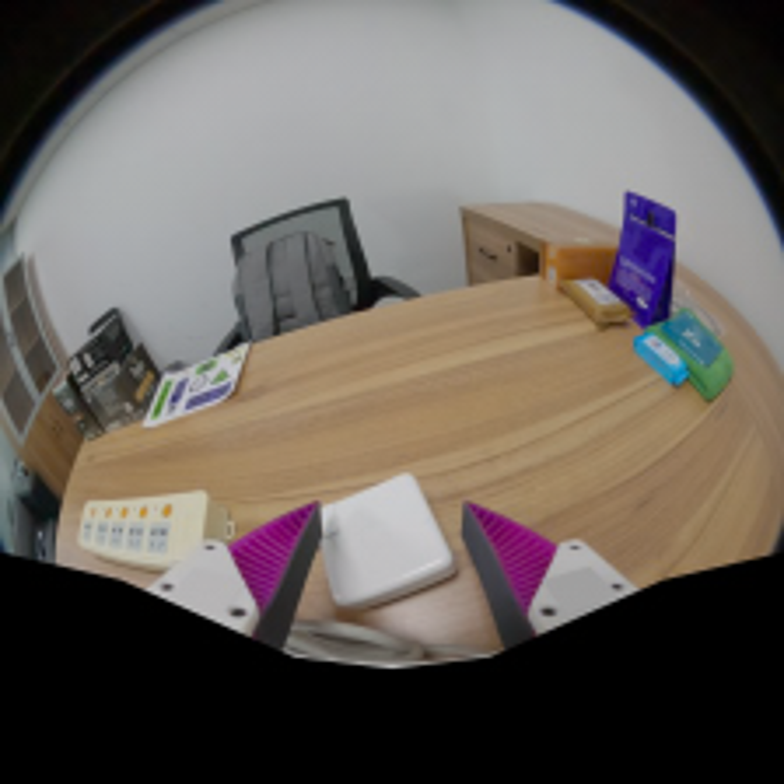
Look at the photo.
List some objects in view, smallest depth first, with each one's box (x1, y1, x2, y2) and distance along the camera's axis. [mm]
1. white square box: [322, 472, 455, 609], 176 mm
2. brown snack package: [560, 280, 630, 329], 339 mm
3. orange cardboard box: [539, 245, 616, 287], 387 mm
4. wooden cabinet: [462, 203, 620, 284], 397 mm
5. white printed paper: [144, 343, 248, 427], 406 mm
6. gray backpack: [231, 231, 350, 343], 767 mm
7. black office chair: [217, 200, 420, 354], 852 mm

